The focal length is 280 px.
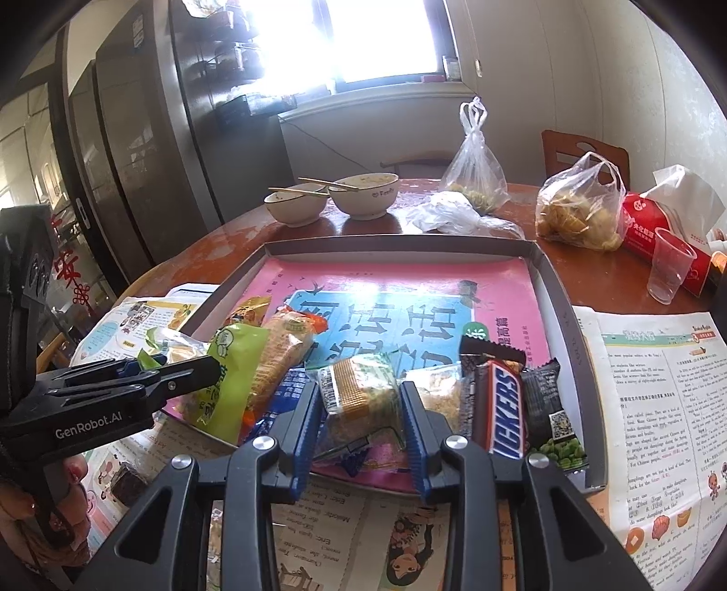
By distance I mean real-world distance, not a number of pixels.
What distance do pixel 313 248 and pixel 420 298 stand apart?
14.0 cm

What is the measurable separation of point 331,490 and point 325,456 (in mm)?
40

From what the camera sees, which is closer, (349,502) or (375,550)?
(375,550)

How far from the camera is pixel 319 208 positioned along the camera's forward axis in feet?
1.432

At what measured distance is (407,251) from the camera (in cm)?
27.6

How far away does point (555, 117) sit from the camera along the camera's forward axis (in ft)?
2.456

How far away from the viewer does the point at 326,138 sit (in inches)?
43.62

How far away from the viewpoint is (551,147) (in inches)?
27.92

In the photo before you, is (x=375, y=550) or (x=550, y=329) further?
(x=550, y=329)

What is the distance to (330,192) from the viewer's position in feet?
1.343

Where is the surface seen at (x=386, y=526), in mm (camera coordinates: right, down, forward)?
(13, 108, 115)

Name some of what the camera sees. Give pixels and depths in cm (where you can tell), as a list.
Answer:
- plastic cup (670,271)
- clear-wrapped biscuit pack (357,393)
- dark pea pack (552,416): 10.5 cm
- red tissue pack (645,227)

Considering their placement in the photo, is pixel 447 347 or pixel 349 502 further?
pixel 447 347

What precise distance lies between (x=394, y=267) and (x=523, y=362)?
0.174m

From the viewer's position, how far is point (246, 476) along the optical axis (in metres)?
0.062

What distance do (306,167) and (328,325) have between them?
1254 mm

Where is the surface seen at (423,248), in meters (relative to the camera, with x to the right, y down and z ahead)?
(0.063, -0.070, 0.270)

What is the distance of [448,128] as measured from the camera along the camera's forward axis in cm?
95.9
